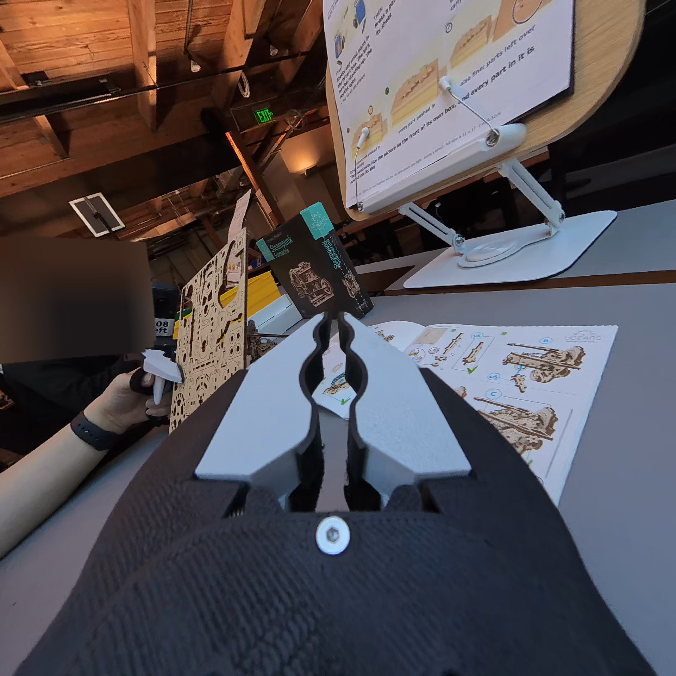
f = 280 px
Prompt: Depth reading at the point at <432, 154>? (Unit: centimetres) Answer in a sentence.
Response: The point at <432, 154> lies at roughly 29.2 cm from the camera.

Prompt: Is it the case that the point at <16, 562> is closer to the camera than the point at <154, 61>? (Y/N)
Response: Y

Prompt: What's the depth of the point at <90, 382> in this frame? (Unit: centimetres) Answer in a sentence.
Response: The camera is separated from the point at <90, 382> by 97.9 cm.

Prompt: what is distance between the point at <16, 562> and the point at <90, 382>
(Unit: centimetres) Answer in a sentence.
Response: Measured point to point, the point at <16, 562> and the point at <90, 382> are 85.1 cm apart.

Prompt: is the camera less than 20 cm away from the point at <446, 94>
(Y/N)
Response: N

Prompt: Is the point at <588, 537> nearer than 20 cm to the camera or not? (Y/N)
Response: Y

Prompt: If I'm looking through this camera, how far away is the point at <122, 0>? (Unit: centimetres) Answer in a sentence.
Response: The distance between the camera and the point at <122, 0> comes out to 270.4 cm.

